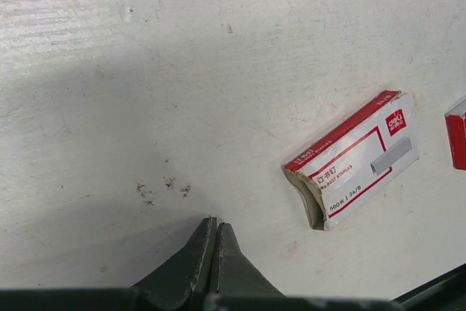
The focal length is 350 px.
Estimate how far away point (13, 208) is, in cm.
12.0
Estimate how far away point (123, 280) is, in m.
0.144
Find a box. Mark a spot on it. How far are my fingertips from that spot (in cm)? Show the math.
Where the fingertips would meet: pixel (216, 229), depth ≈ 14.9 cm
Box: pixel (365, 151), depth ≈ 16.2 cm
Ahead = object depth − fingertip depth = 16.2 − 14.9 = 1.3 cm
Right of the fingertips ≈ 7.0 cm
Down from the fingertips ≈ -3.5 cm
Distance = √(ahead² + right² + down²) = √(1.3² + 7.0² + (-3.5)²) = 7.9 cm
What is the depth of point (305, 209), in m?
0.172
